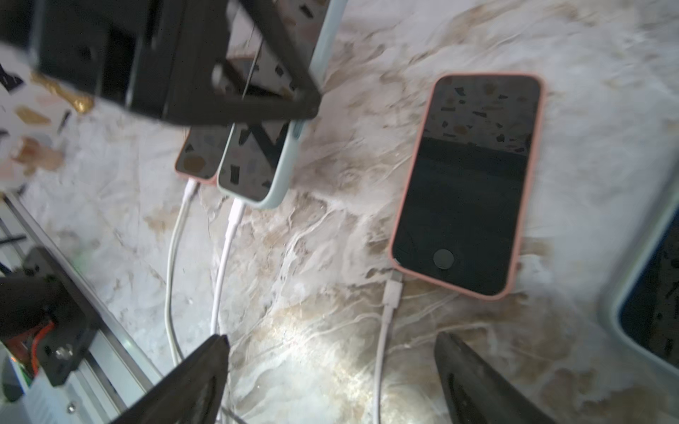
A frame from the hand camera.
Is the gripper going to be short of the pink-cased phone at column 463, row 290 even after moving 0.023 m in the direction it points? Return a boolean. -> True
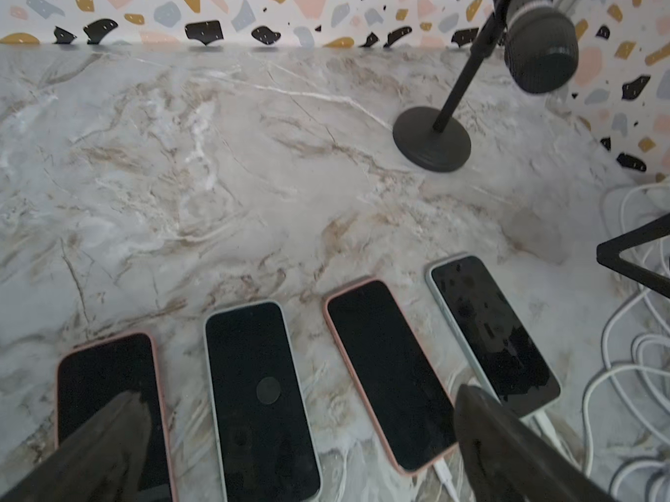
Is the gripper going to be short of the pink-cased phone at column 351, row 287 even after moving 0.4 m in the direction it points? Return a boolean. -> False
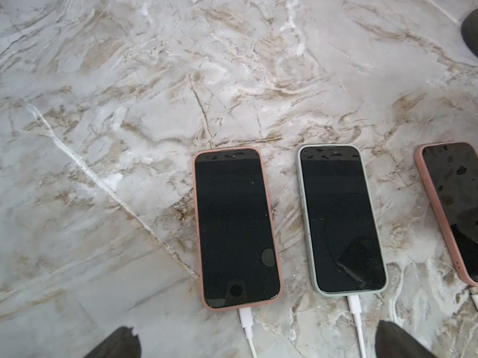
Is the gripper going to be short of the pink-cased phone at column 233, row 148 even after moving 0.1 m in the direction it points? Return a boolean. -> True
